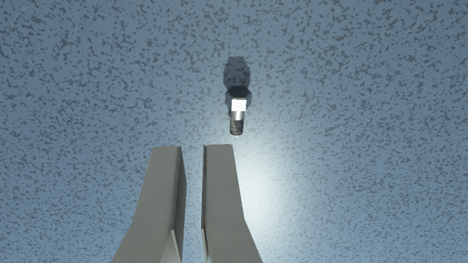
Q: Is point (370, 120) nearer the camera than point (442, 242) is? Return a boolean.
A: true
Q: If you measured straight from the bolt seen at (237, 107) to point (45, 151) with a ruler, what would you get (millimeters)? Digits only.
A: 127
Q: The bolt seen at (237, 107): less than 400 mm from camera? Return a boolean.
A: true
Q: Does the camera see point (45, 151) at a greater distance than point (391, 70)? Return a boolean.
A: true
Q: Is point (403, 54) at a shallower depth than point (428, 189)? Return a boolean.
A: true
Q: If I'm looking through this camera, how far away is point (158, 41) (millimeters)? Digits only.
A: 186
